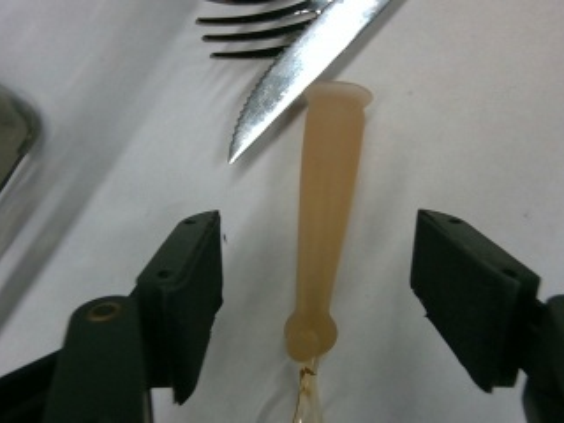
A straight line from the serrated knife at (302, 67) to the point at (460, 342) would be 91mm long.
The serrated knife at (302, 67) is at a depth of 122mm.
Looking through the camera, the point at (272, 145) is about 127mm away.
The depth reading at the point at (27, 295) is 125mm.
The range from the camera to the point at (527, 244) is 126mm.
